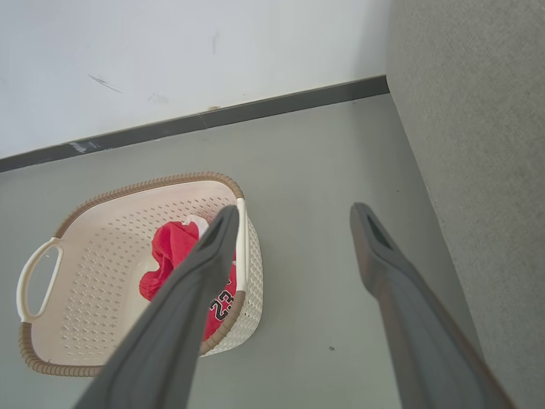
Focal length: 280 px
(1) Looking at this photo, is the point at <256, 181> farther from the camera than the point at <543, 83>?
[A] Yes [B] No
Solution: [A]
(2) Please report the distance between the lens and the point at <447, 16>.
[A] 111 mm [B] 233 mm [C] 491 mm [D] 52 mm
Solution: [B]
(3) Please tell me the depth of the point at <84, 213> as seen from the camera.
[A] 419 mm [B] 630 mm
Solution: [A]
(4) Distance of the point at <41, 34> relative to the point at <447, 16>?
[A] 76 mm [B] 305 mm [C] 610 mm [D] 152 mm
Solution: [C]
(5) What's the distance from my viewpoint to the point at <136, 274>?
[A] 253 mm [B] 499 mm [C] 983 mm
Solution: [B]
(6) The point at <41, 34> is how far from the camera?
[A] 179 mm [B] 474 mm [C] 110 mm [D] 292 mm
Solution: [B]
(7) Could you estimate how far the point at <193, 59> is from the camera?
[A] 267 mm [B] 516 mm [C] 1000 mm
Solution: [B]
